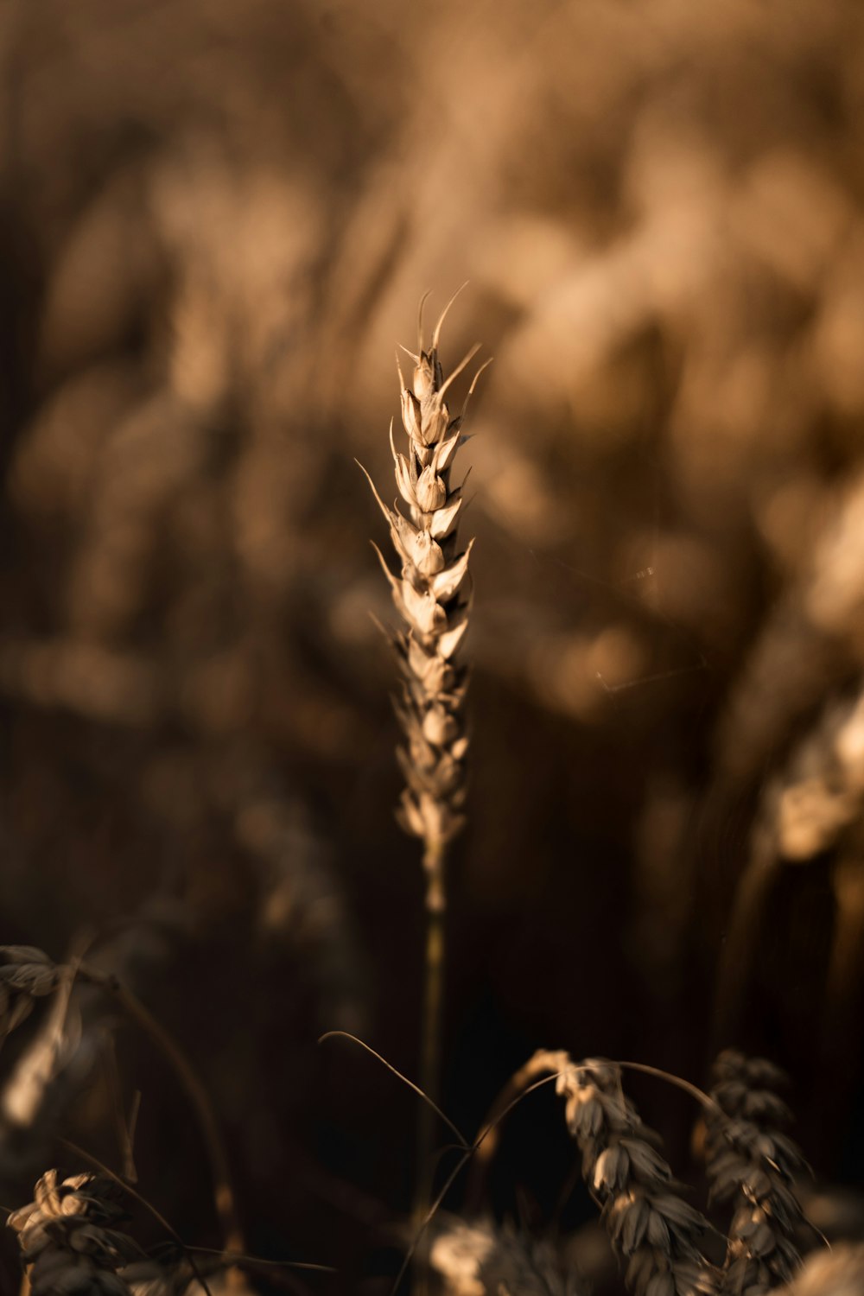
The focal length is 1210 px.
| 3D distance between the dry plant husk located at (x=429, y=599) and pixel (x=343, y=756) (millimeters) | 105 |
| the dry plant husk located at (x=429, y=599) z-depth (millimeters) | 195 |
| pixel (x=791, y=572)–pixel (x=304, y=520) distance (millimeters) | 108 |
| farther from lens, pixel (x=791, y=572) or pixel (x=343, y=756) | pixel (x=343, y=756) |
